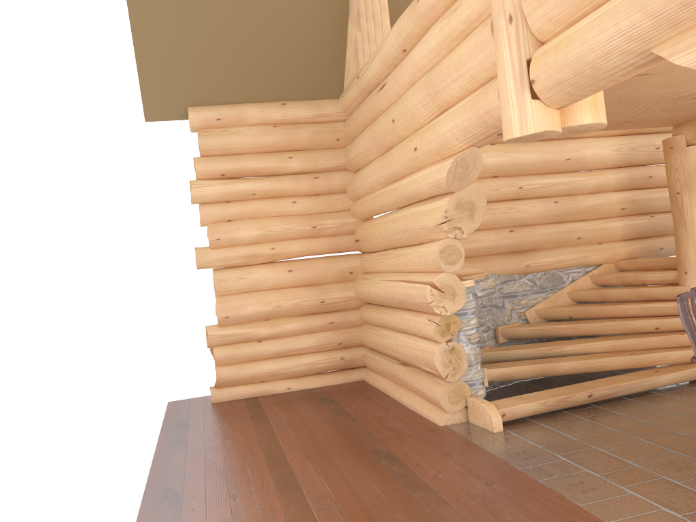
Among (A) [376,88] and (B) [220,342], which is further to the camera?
(B) [220,342]

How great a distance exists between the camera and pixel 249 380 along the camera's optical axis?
8979mm

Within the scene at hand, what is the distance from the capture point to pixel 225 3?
26.7 ft

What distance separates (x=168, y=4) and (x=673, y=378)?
7.75 m

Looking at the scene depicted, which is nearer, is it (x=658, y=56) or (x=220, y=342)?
(x=658, y=56)

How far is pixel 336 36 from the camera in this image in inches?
346

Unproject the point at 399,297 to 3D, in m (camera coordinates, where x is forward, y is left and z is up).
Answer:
(7.21, -0.61, -0.44)

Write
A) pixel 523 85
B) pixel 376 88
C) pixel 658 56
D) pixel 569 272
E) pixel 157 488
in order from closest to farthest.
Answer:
pixel 658 56
pixel 523 85
pixel 157 488
pixel 376 88
pixel 569 272

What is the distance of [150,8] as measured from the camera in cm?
793

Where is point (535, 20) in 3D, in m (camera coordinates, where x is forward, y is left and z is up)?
(4.06, -1.26, 1.62)

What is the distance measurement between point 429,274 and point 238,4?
4612mm

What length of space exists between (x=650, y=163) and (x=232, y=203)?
6069 mm

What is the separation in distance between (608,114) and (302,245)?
4.75 metres

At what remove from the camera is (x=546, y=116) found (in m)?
4.18

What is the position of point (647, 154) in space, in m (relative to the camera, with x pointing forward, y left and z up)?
(8.45, -4.20, 1.49)

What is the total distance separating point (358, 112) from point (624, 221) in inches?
157

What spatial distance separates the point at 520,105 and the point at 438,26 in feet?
6.00

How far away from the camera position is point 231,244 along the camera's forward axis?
897cm

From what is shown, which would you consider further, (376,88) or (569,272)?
(569,272)

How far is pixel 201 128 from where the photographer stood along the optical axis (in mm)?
8910

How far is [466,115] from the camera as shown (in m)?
5.11

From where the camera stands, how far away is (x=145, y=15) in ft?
26.1

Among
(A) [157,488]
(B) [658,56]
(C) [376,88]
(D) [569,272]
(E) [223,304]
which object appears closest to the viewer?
(B) [658,56]
